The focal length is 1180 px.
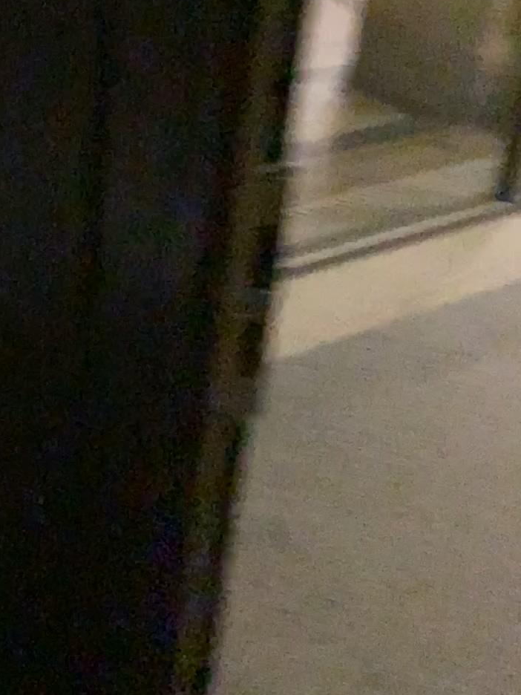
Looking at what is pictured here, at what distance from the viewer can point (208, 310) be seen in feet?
2.67

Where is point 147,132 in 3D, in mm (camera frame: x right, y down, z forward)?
(-81, -154, 839)

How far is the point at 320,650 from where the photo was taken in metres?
2.00

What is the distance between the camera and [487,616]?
2116 millimetres

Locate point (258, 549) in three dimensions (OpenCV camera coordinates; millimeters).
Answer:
(-5, 357, 2164)

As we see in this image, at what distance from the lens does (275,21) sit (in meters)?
0.71

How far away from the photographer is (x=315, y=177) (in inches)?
137

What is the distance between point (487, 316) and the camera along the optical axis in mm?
2956

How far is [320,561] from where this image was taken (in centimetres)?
217

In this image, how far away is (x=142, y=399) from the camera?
0.95 m

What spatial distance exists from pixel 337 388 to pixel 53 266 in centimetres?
164

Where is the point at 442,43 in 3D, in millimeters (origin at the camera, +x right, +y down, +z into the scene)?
(639, -1058, 4100)

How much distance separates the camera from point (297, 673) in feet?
6.42
